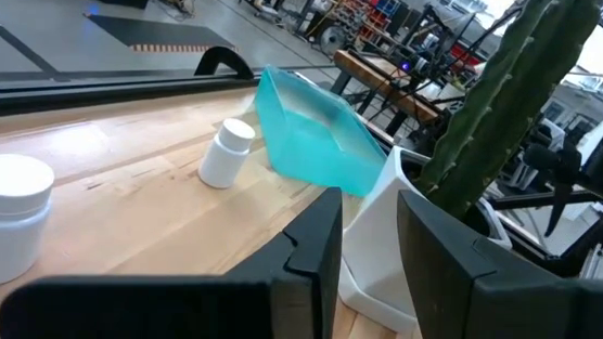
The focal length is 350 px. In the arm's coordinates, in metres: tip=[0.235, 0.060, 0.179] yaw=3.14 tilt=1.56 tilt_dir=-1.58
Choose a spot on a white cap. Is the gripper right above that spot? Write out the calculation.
White cap: at (22, 175)
Where the gripper would land: below the image
Offset right in the image ≈ -0.150 m
Offset up in the image ≈ 0.082 m
Image right, in the arm's axes = (cos(yaw), sin(yaw)) = (cos(3.14), sin(3.14)) = (-1.000, 0.002)
Image up, in the arm's axes = (-sin(yaw), cos(yaw)) = (-0.002, -1.000)
Move = offset right · image right + offset up · image up = -0.150 · (-1.000, 0.002) + 0.082 · (-0.002, -1.000) = (0.150, -0.082) m
New position = tip + move = (0.235, 0.060) + (0.150, -0.082) = (0.385, -0.022) m
Length of the move = √(0.150² + (-0.082)²) = 0.171 m
Lined up (within 0.02 m)? 0.171 ≥ 0.02, so no
